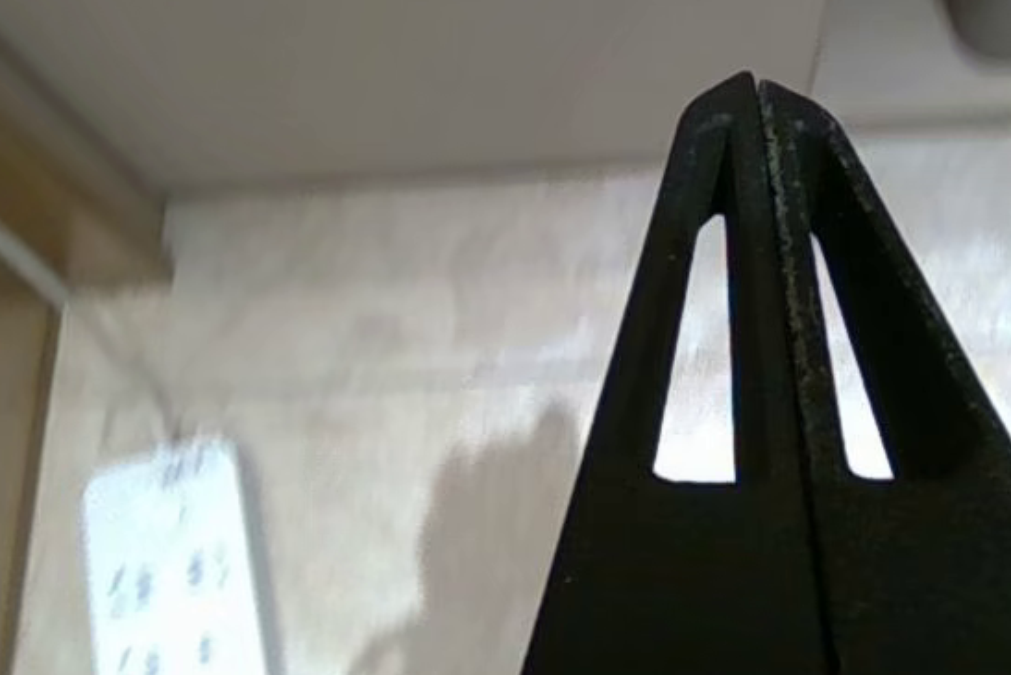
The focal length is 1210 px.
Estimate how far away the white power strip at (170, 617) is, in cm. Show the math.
Actual size ≈ 10.0 cm
Endpoints: (92, 625), (260, 610)
Size in the image = √((260 - 92)² + (625 - 610)²) = 169 px
Distance = focal length × actual size / size in the image = 1210 × 10.0 / 169 = 71.6 cm
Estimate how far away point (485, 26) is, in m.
0.624
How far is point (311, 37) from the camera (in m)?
0.622
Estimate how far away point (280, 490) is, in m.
0.752
